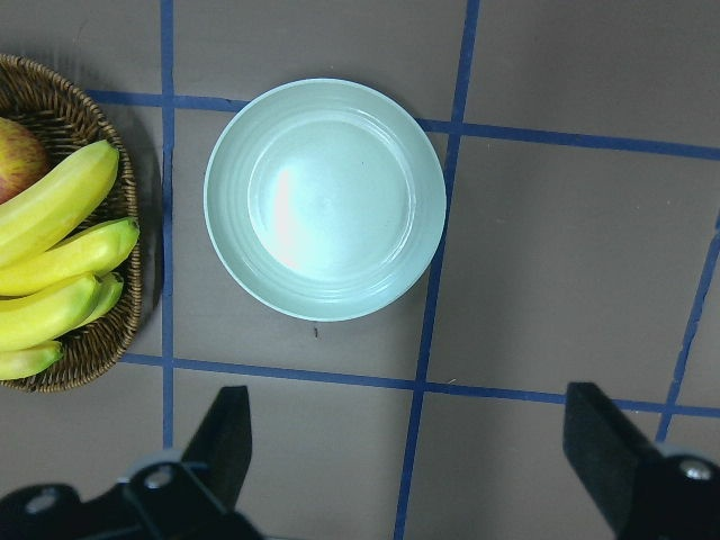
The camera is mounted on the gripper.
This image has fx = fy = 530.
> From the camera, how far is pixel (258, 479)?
20.7 inches
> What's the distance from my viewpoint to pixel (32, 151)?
15.7 inches
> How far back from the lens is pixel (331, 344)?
19.2 inches
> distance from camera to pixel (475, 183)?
17.6 inches
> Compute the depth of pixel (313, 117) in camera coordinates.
16.8 inches
